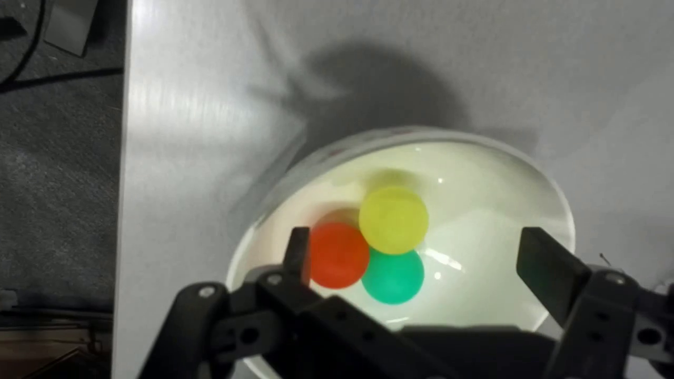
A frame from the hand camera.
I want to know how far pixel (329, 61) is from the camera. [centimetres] That's 20 centimetres.
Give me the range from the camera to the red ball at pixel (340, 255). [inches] About 9 inches.
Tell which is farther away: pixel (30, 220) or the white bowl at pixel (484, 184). Pixel (30, 220) sits farther back.
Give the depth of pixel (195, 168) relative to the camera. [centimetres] Close to 22 centimetres.
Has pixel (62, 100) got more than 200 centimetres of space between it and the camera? no
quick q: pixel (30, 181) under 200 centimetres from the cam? yes
